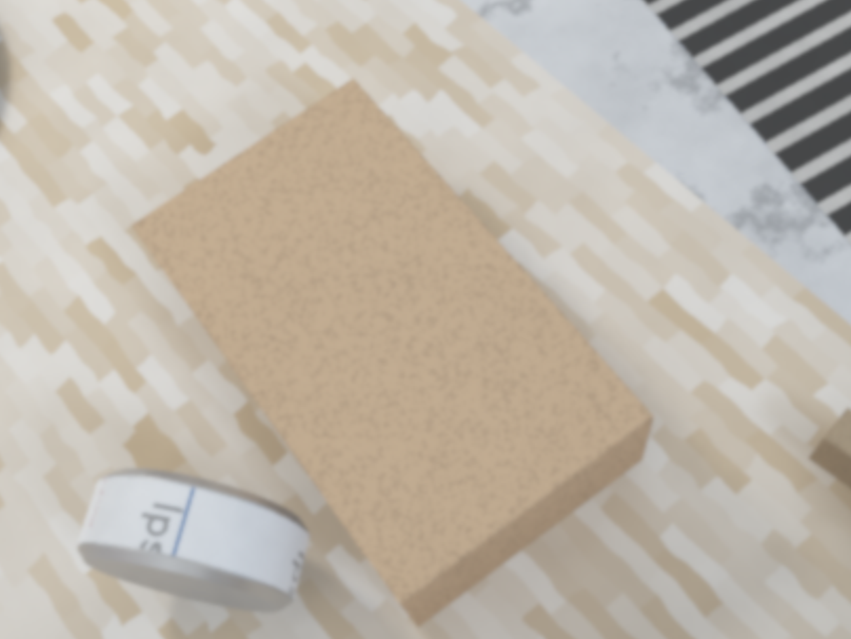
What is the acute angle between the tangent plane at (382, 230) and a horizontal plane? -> ~0°.
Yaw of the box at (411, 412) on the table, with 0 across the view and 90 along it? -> ~54°.
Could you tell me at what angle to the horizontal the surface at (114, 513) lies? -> ~26°.
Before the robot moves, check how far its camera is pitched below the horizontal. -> ~64°.
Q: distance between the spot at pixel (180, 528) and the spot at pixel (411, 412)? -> ~0.098 meters.
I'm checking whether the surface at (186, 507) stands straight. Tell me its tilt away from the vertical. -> ~78°.
